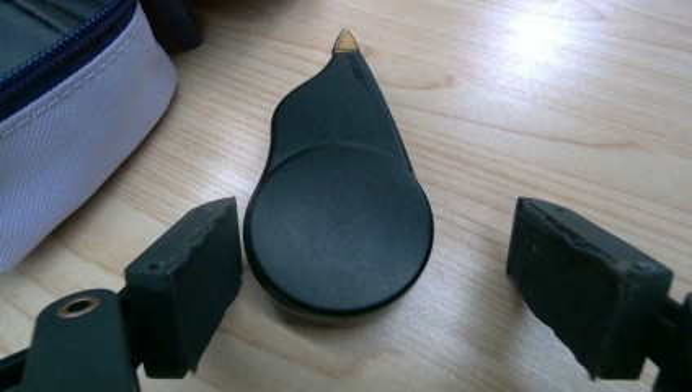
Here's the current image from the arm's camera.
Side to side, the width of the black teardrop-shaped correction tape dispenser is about 49 millimeters.
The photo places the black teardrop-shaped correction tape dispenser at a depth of 91 millimeters.
